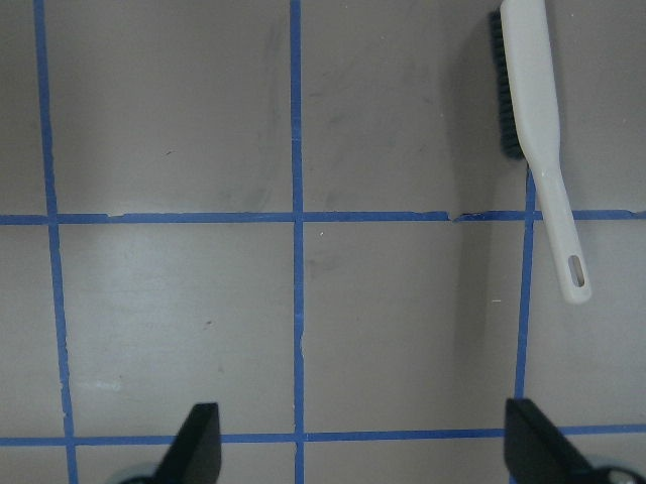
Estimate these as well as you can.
Compute the depth of the spot at (49,356) in camera coordinates.
A. 9.6 inches
B. 19.1 inches
C. 4.8 inches
B
Between the spot at (459,94) and the spot at (624,169), how far is it?
A. 12.0 inches
B. 7.5 inches
C. 2.9 inches
D. 4.7 inches
B
Compute the depth of the spot at (577,49) in camera coordinates.
A. 18.2 inches
B. 10.1 inches
A
Say how far the spot at (49,356) is from the spot at (372,403).
A. 7.1 inches
B. 13.6 inches
C. 25.8 inches
B
